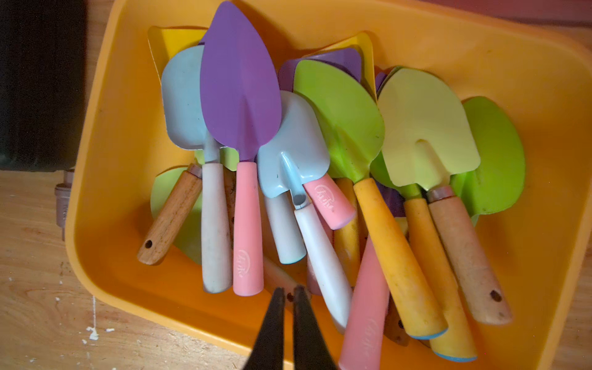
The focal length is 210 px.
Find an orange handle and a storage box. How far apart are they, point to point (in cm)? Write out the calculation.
Orange handle: pixel (416, 302), depth ≈ 12.9 cm
Storage box: pixel (519, 64), depth ≈ 14.6 cm
Offset across the image ≈ 16.9 cm
Depth offset = 14.6 − 12.9 = 1.7 cm
Total distance = √(offset across the image² + depth offset²) = √(16.9² + 1.7²) = 17.0 cm
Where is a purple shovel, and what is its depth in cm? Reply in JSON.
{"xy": [241, 102], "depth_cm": 16.1}
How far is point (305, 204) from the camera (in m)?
0.158
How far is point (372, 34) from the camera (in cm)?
16.3
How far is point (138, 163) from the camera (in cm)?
20.3
